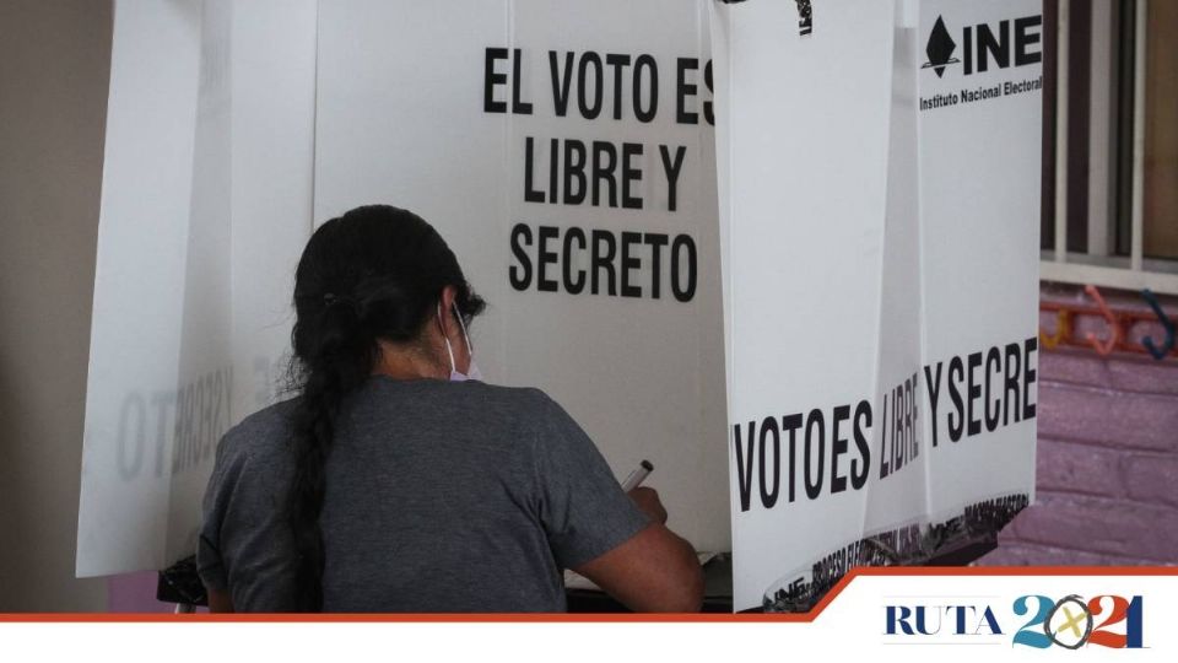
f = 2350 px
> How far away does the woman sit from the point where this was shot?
roughly 2.51 m
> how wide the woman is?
roughly 0.50 m
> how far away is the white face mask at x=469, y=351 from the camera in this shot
roughly 2.74 m
